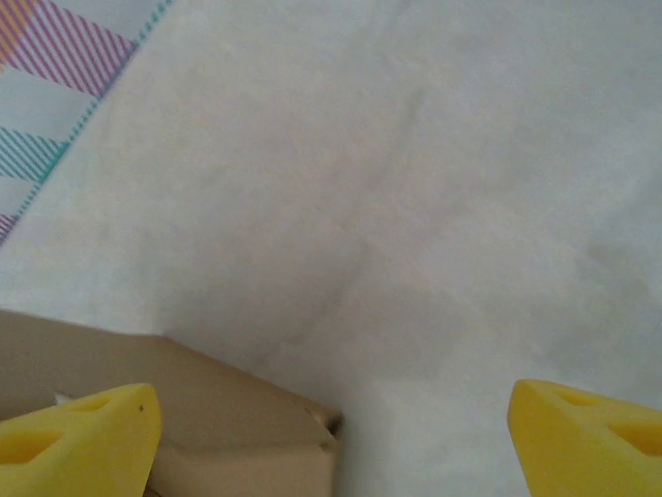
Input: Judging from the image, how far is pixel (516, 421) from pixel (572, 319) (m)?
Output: Roughly 0.126 m.
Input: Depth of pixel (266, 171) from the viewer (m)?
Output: Roughly 0.307 m.
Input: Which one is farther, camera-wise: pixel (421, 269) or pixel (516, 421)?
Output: Pixel (421, 269).
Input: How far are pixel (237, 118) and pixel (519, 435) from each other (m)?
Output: Roughly 0.301 m.
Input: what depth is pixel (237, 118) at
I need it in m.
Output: Roughly 0.327 m.
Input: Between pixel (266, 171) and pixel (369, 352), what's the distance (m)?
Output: Roughly 0.153 m.
